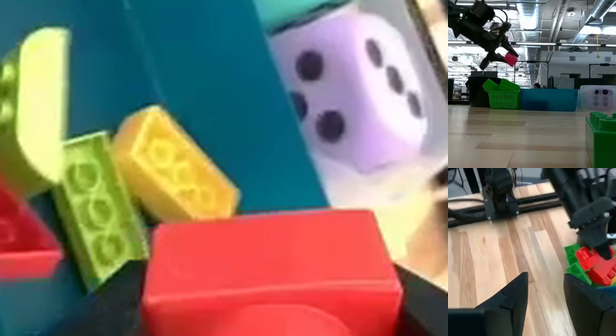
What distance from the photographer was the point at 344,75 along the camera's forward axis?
1.213ft

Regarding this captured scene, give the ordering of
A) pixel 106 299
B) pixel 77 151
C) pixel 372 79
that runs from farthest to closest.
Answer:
pixel 372 79, pixel 77 151, pixel 106 299

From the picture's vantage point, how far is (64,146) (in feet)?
0.936

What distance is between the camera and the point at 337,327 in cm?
8.7

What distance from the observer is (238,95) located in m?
0.352

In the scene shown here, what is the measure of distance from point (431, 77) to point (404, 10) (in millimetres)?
44

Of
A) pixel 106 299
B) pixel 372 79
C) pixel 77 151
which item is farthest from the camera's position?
pixel 372 79

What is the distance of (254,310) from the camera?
0.086 m

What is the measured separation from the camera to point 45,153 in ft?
0.862

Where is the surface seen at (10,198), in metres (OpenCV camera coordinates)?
(-0.075, 0.011, 0.250)

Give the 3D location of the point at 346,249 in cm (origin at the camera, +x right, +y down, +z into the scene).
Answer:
(1.6, 1.0, 9.4)

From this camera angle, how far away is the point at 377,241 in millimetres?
96

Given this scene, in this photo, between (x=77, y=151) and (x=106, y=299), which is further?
(x=77, y=151)

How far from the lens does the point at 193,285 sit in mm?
88

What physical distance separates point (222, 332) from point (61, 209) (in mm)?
218

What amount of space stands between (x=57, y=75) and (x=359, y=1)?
0.216 meters

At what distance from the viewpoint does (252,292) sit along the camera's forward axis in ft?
0.284

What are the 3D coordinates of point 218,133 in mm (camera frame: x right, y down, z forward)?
(-3, -17, 361)

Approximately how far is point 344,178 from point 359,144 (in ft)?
0.064

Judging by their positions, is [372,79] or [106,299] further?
[372,79]

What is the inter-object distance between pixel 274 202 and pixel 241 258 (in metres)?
0.260
